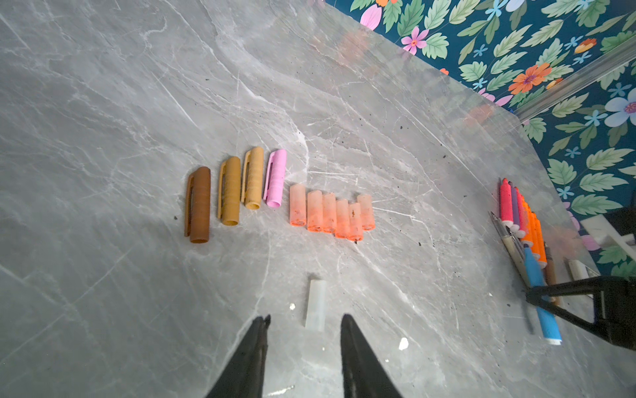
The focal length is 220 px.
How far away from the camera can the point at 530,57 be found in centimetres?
55.4

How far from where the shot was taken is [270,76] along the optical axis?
274mm

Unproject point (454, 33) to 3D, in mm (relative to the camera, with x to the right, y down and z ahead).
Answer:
(329, -350, 495)

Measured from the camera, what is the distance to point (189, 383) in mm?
137

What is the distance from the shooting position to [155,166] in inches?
6.95

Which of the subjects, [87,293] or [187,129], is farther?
[187,129]

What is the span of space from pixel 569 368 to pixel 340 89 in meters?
0.50

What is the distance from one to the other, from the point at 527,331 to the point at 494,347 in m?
0.09

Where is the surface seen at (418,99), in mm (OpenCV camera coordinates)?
(215, -184, 430)

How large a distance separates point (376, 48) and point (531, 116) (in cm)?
60.5

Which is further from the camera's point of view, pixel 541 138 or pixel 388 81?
pixel 541 138

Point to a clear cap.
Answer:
[316, 303]

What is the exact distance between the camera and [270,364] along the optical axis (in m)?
0.16

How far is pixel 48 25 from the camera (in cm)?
18.2

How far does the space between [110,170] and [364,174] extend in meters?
0.25

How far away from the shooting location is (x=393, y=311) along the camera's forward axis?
22.0 centimetres

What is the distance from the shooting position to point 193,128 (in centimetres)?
20.3

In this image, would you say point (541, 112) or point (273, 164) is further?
point (541, 112)
